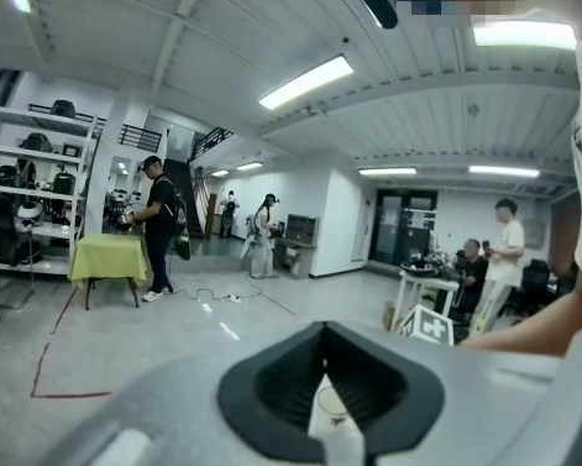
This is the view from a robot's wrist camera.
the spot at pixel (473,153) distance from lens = 236.3 cm
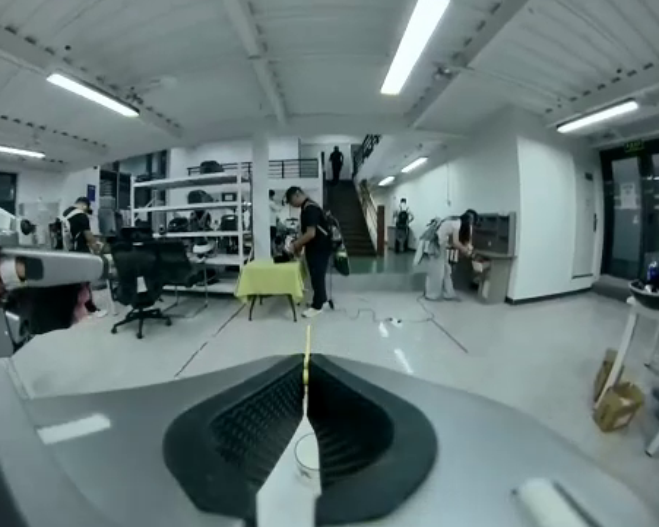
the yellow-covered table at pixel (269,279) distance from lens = 238.6 cm
